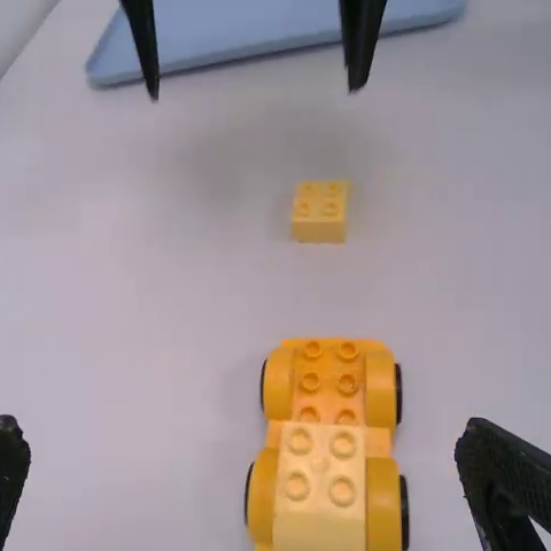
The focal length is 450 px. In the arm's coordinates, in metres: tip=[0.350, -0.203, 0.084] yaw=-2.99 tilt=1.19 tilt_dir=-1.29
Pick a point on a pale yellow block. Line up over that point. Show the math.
Pale yellow block: pixel (319, 505)
Where the gripper would land: (308, 526)
Gap right in the image ≈ 0.005 m
Gap up in the image ≈ 0.006 m
Image right, in the arm's axes = (cos(yaw), sin(yaw)) = (cos(-2.99), sin(-2.99)) = (-0.989, -0.151)
Image up, in the arm's axes = (-sin(yaw), cos(yaw)) = (0.151, -0.989)
Move = gap right × image right + gap up × image up = 0.005 × (-0.989, -0.151) + 0.006 × (0.151, -0.989) = (-0.004, -0.007) m
Goal = tip + move = (0.350, -0.203) + (-0.004, -0.007) = (0.346, -0.210) m
Distance to move = √((-0.004)² + (-0.007)²) = 0.008 m
Lined up before the move (within 0.02 m)? 0.008 < 0.02, so yes
